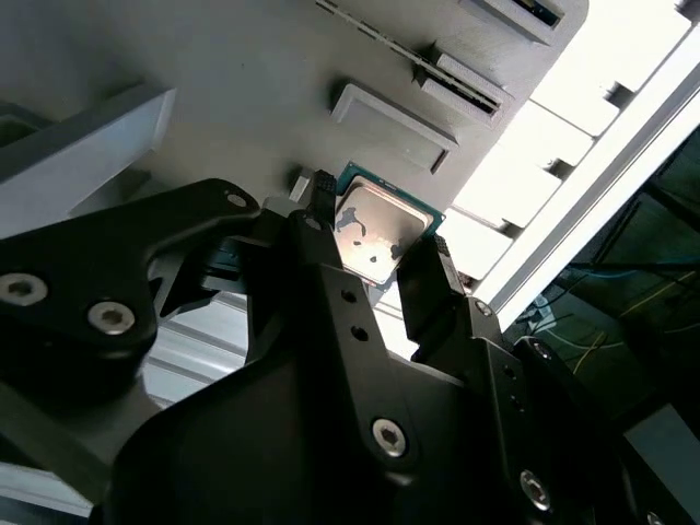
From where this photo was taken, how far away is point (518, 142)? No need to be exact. 213 millimetres
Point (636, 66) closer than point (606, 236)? Yes
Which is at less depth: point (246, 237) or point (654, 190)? Point (246, 237)
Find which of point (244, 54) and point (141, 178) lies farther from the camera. Point (141, 178)
